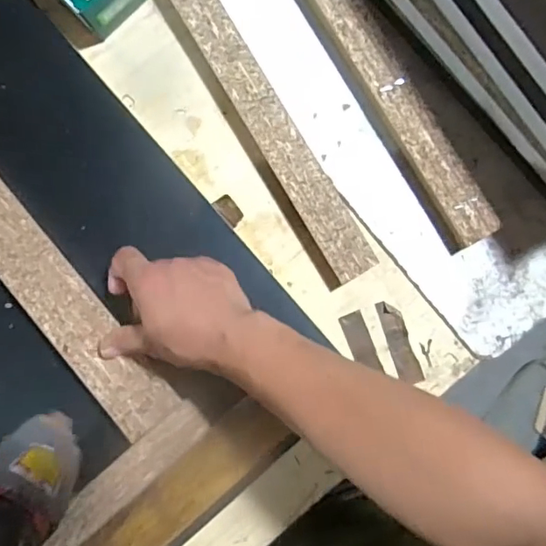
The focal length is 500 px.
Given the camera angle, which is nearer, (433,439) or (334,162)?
(433,439)

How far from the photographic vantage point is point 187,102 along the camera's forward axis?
447 mm

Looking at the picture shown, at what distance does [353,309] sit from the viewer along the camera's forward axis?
43.4 cm

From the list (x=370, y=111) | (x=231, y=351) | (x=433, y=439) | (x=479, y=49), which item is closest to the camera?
(x=433, y=439)

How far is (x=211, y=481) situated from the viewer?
16.16 inches

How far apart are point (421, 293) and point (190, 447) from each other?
0.752 feet

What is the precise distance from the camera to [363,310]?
1.421 feet

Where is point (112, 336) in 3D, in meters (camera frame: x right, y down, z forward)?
(-0.122, 0.048, 0.389)

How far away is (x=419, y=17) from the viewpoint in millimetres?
398

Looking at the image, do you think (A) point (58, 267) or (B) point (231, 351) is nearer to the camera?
(B) point (231, 351)

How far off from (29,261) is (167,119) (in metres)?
0.168

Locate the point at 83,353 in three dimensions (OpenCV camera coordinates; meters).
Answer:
(-0.151, 0.064, 0.409)

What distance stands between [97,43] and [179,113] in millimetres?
102

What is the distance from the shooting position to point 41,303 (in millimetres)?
412

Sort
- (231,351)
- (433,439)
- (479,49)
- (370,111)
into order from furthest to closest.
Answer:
(370,111) → (479,49) → (231,351) → (433,439)

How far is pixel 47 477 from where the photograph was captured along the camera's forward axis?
0.281 metres

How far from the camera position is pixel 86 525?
1.330ft

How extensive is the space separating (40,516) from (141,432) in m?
0.148

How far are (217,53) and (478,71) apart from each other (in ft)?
0.726

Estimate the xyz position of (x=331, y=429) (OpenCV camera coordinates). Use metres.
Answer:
(0.033, 0.086, 0.278)

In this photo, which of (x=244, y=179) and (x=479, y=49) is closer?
(x=479, y=49)

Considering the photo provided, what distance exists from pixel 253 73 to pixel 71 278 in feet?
0.753

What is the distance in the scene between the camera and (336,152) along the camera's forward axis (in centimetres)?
43.8
